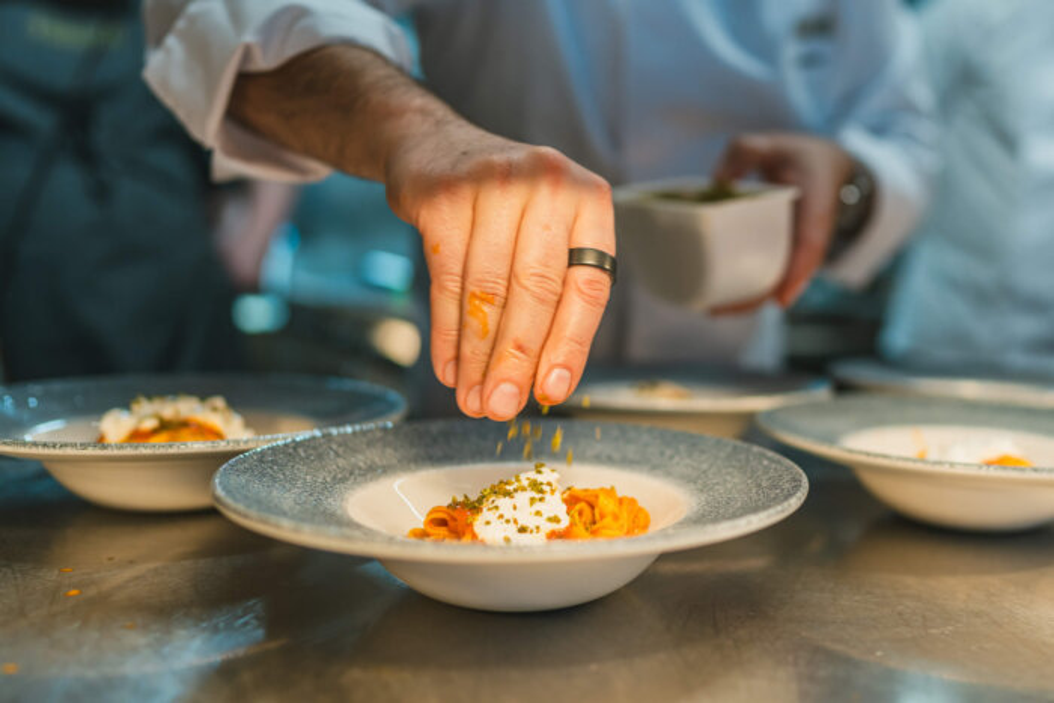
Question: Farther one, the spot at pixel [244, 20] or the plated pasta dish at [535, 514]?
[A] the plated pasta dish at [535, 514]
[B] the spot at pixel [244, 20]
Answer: [B]

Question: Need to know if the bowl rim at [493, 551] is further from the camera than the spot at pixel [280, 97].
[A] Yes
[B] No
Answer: [B]

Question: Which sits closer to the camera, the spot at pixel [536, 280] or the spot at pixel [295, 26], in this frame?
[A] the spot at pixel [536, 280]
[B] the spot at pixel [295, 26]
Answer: [A]

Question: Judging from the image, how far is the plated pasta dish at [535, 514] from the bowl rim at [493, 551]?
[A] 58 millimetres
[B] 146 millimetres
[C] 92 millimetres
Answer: [C]

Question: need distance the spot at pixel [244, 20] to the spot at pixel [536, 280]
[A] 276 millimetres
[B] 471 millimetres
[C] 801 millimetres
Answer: [A]

